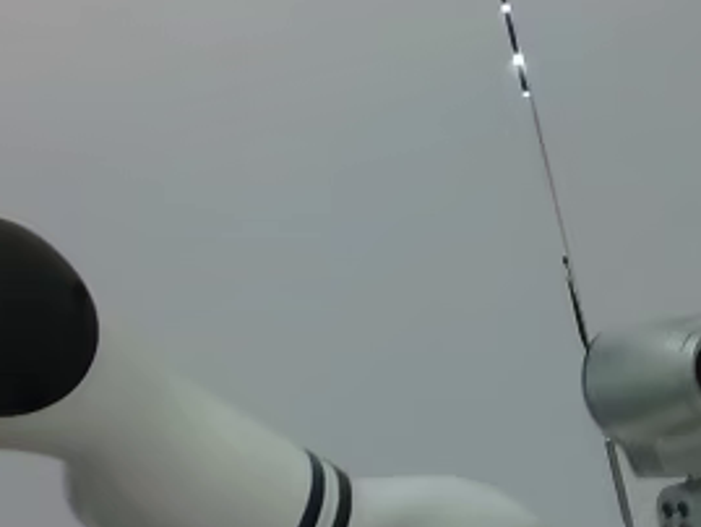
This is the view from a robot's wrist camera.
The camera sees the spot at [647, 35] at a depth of 0.853 meters.
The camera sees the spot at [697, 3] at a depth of 0.852 meters.
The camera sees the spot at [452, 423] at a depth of 0.851 meters.
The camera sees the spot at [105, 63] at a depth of 0.867 meters.
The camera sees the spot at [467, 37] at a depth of 0.857 meters.
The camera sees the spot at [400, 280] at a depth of 0.855 meters.
